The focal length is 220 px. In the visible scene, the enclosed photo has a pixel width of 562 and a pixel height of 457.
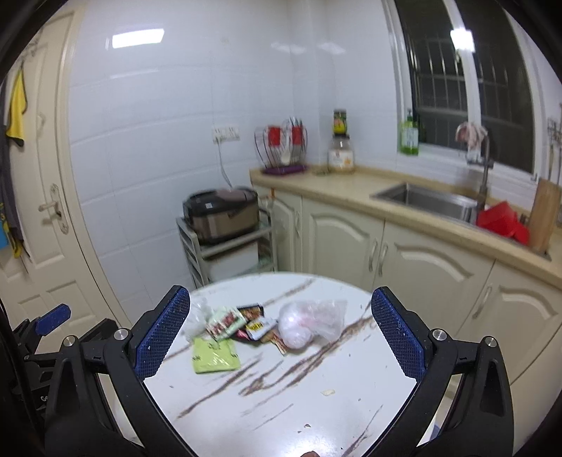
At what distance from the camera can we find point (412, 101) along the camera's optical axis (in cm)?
91.7

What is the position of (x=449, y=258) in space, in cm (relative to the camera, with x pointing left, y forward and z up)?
(-54.4, 53.0, -9.9)

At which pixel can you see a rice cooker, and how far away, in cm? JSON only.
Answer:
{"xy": [221, 214], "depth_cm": 93.1}

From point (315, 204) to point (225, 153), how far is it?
0.598 metres

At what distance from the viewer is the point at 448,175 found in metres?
0.876

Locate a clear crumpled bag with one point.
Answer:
(197, 316)

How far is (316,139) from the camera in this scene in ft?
4.209

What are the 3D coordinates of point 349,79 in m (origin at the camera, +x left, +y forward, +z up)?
(-0.453, 1.113, 0.953)

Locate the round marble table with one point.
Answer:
(299,414)

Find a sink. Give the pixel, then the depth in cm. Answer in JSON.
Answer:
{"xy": [425, 200], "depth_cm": 89.8}

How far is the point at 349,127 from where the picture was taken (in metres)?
1.256

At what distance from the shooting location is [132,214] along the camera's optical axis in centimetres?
93.5

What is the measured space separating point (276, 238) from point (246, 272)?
278 millimetres

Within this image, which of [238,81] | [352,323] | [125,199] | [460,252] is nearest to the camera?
[352,323]

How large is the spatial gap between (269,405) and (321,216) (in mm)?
796

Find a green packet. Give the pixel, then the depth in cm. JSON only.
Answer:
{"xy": [214, 356], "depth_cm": 31.2}

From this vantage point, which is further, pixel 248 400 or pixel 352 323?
pixel 352 323

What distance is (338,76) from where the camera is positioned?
115.9cm

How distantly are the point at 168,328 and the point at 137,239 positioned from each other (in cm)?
114.3

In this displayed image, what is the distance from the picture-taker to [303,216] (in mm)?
1040

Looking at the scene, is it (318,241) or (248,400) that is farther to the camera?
(318,241)

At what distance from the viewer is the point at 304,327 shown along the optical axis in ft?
1.161

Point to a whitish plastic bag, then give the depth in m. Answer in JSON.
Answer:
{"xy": [309, 322], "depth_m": 0.362}
